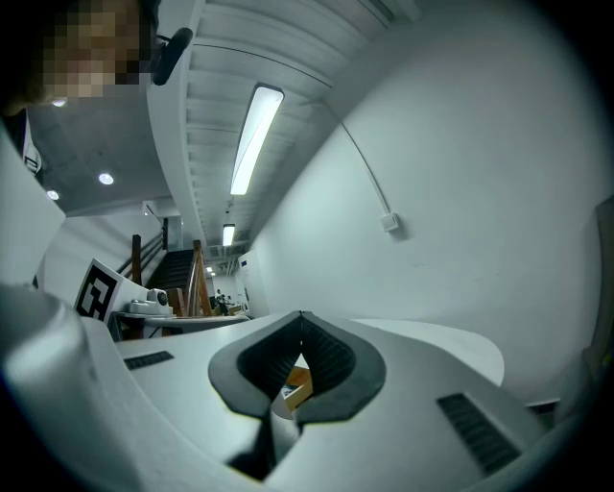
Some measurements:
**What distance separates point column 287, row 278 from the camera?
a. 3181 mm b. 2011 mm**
b. 2011 mm

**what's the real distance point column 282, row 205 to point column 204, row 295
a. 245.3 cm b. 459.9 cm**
a. 245.3 cm

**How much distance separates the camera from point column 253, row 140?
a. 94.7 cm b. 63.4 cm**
a. 94.7 cm

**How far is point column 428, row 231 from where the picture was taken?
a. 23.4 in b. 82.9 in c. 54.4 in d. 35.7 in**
a. 23.4 in

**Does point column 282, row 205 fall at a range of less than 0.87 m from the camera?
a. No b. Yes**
a. No

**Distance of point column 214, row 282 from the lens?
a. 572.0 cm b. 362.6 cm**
a. 572.0 cm

